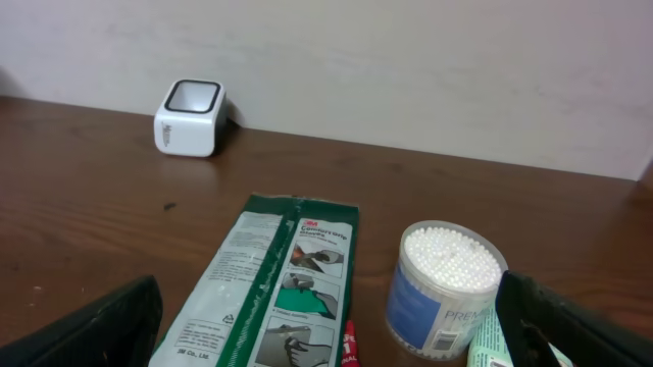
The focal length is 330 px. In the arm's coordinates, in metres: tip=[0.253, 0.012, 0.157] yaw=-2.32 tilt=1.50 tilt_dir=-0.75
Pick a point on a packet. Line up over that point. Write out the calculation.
Packet: pixel (261, 319)
Spot straight below the gripper: below the image
Gap right in the image ≈ -0.037 m
Gap up in the image ≈ 0.106 m
Image right, in the arm's axes = (cos(yaw), sin(yaw)) = (cos(-2.32), sin(-2.32)) = (-0.681, -0.732)
Image up, in the arm's axes = (-sin(yaw), cos(yaw)) = (0.732, -0.681)
Move = gap right × image right + gap up × image up = -0.037 × (-0.681, -0.732) + 0.106 × (0.732, -0.681) = (0.103, -0.045) m
Goal = tip + move = (0.253, 0.012) + (0.103, -0.045) = (0.356, -0.033) m
Length of the move = √(0.103² + (-0.045)²) = 0.112 m
Already lined up (within 0.02 m)? 0.112 ≥ 0.02, so no
